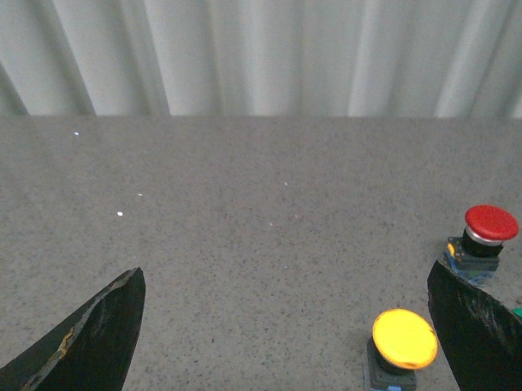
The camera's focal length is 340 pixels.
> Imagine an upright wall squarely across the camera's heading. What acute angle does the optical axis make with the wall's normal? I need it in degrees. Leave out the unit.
40
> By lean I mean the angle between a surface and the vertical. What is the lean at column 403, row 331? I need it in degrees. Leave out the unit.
87
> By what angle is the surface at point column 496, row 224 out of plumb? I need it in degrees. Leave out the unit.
85
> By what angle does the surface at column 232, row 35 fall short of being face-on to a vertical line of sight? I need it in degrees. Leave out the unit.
89
